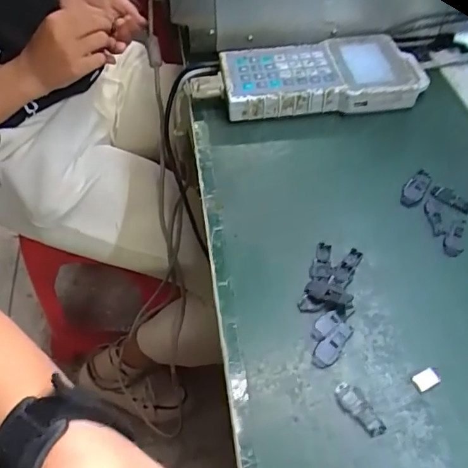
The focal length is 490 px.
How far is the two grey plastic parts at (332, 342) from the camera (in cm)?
36.2
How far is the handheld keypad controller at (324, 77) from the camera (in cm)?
54.8
